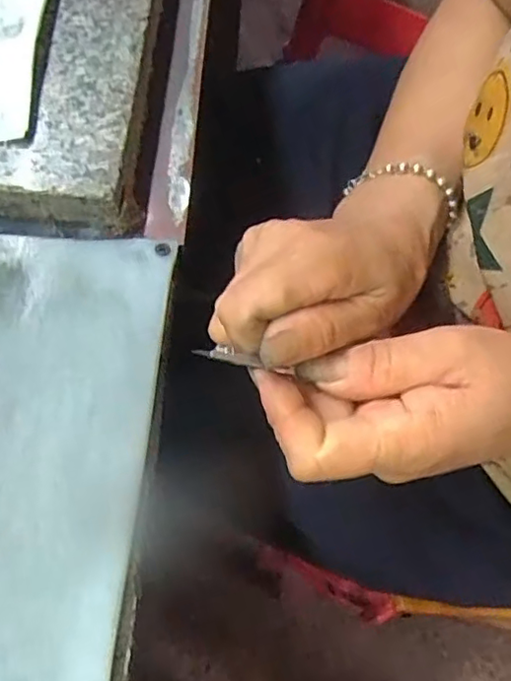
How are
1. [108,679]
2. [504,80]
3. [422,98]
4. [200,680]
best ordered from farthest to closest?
[200,680], [422,98], [504,80], [108,679]

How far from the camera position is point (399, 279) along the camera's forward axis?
25.8 cm

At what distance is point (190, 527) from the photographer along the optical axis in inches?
32.56

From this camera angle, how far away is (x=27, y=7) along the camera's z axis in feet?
0.98

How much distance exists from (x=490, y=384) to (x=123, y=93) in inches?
8.30

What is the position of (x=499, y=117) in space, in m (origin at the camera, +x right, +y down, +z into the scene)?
(0.107, -0.098, 0.269)

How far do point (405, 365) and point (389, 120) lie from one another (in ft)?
0.60

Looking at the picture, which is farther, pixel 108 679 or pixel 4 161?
pixel 4 161

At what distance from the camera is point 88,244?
270 mm

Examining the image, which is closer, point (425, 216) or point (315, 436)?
point (315, 436)

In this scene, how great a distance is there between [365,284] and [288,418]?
0.215ft

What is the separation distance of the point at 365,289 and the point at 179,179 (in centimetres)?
11.1

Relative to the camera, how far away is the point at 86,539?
22.7 centimetres

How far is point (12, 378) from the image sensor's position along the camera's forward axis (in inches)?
9.66

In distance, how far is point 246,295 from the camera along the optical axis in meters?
0.23

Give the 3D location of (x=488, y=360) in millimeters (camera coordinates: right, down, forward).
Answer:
(86, 7, 228)

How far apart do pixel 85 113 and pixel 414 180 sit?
6.55 inches

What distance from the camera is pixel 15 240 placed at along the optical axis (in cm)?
27.0

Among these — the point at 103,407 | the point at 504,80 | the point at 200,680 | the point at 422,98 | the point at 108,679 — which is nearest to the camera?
the point at 108,679

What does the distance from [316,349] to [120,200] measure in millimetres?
114

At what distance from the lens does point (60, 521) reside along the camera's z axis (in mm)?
226

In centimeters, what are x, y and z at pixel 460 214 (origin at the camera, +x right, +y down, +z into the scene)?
(10.4, -6.5, 31.4)

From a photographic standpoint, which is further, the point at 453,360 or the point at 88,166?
the point at 88,166
